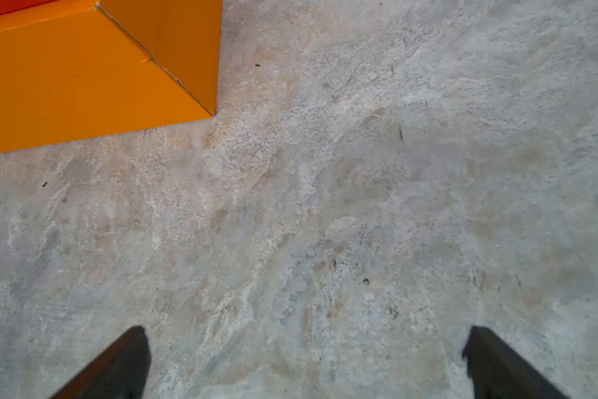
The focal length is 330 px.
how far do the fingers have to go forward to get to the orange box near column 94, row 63 12.8 cm
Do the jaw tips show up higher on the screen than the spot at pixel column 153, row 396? yes
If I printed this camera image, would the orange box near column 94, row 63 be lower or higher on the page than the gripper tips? higher
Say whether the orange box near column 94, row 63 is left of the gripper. yes
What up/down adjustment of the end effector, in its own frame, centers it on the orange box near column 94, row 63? up 4.9 cm
